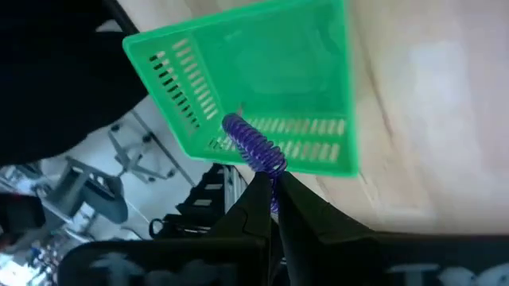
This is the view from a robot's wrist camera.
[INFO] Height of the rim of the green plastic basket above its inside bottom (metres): 0.054
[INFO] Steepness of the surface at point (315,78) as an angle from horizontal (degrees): 0
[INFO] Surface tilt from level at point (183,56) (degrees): 80
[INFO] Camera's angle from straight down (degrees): 49
